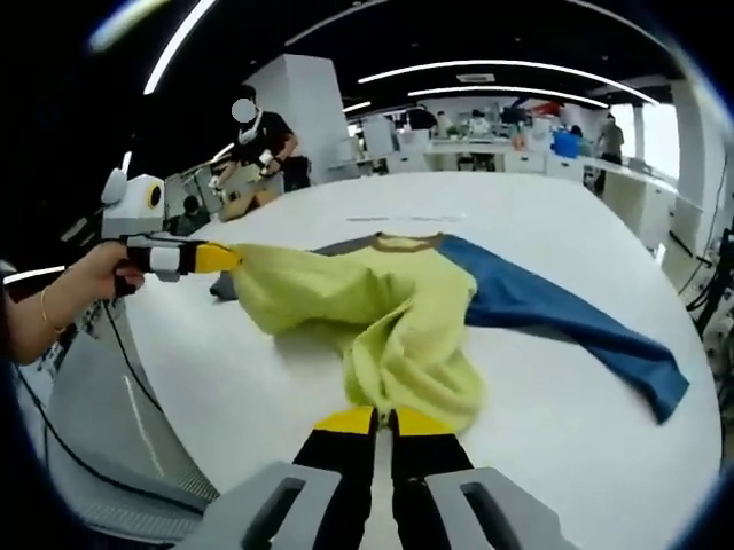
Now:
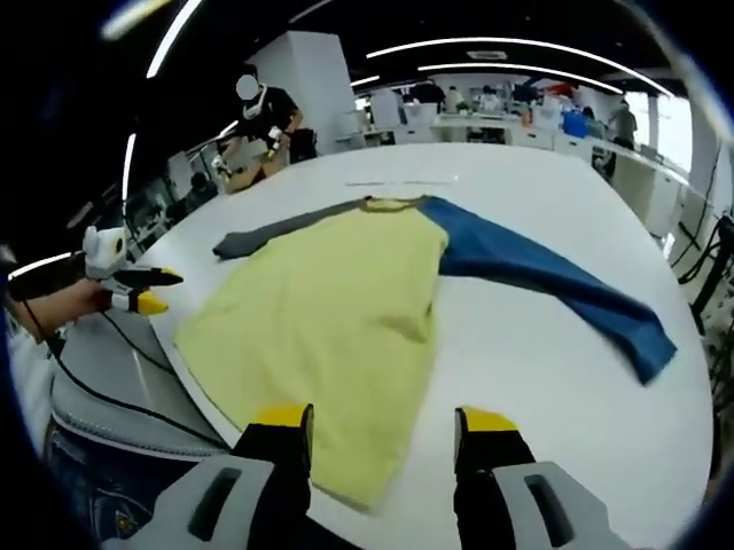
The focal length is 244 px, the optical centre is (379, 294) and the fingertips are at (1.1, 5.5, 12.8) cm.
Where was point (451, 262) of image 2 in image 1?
[477, 311]
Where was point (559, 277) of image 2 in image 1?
[585, 326]
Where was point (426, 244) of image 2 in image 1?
[452, 291]
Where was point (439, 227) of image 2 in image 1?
[464, 271]
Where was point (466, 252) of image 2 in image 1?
[493, 300]
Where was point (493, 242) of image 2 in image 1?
[521, 288]
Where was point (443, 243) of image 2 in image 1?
[471, 290]
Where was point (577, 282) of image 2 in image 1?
[601, 329]
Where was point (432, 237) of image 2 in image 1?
[459, 283]
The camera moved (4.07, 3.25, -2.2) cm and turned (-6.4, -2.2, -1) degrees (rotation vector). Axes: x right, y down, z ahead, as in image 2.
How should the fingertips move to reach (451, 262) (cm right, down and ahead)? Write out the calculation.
Same point in image 1: (477, 311)
Lens distortion: too large to triangulate
Depth by eye: about 26.7 cm
Right of the camera: about 8.2 cm
Down from the camera: about -3.7 cm
Offset = (right, down, depth) - fingertips = (8.2, -3.7, 26.7) - (1.1, 5.5, 12.8) = (7.1, -9.2, 13.9) cm
Would closing now pinch that exact spot? no
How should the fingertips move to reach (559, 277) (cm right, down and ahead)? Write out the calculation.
Same point in image 1: (585, 326)
Lens distortion: too large to triangulate
Depth by eye: about 20.8 cm
Right of the camera: about 19.2 cm
Down from the camera: about -1.8 cm
Offset = (right, down, depth) - fingertips = (19.2, -1.8, 20.8) - (1.1, 5.5, 12.8) = (18.1, -7.3, 8.0) cm
Would closing now pinch that exact spot? no
